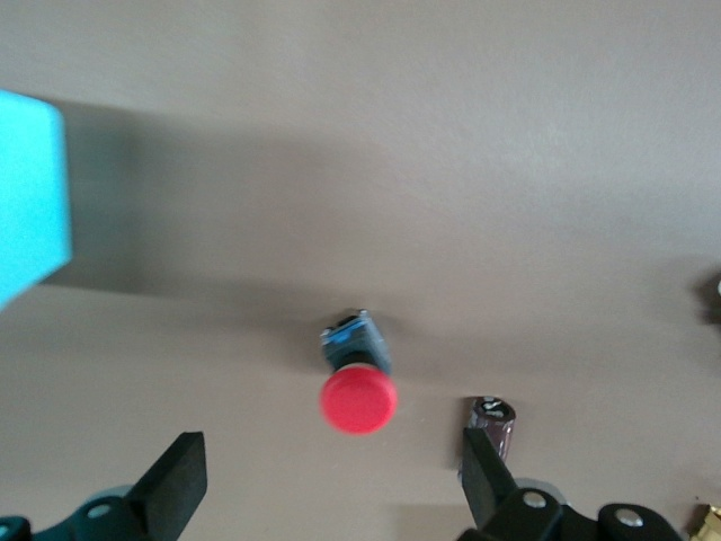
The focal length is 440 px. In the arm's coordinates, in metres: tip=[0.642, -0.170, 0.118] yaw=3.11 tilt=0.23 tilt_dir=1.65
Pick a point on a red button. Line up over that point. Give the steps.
Red button: pixel (358, 397)
Going straight down, the gripper lands at: (341, 336)
Gap right in the image: about 0.009 m
Gap up in the image: about -0.015 m
Image right, in the arm's axes = (cos(yaw), sin(yaw)) = (cos(3.11), sin(3.11)) = (-1.000, 0.032)
Image up, in the arm's axes = (-sin(yaw), cos(yaw)) = (-0.032, -1.000)
Move = gap right * image right + gap up * image up = 0.009 * (-1.000, 0.032) + (-0.015) * (-0.032, -1.000) = (-0.009, 0.015) m
Goal = tip + move = (0.642, -0.170) + (-0.009, 0.015) = (0.633, -0.155) m
Distance to move = sqrt((-0.009)^2 + 0.015^2) = 0.017 m
Lined up before the move (within 0.02 m)? 0.017 < 0.02, so yes
